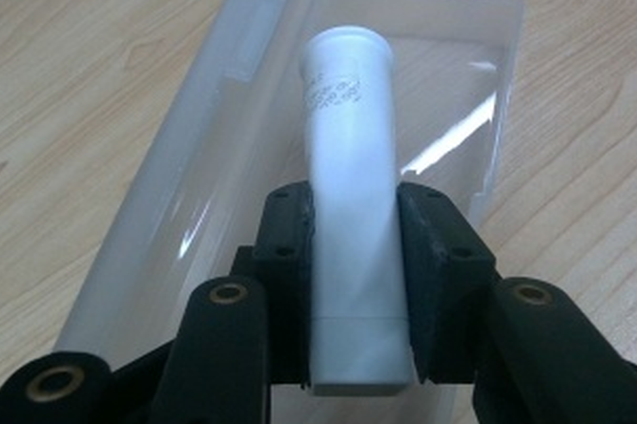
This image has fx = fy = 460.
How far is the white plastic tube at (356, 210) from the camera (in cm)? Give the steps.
Actual span: about 1.7 cm
Opposite edges: (316, 212), (396, 210)
Apparent span = sqrt((396 - 316)^2 + (212 - 210)^2) = 80 px
Depth = focal length * actual span / apparent span = 460 * 1.7 / 80 = 9.8 cm
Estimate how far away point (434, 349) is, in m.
0.079
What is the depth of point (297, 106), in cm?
17.3
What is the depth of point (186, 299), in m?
0.151
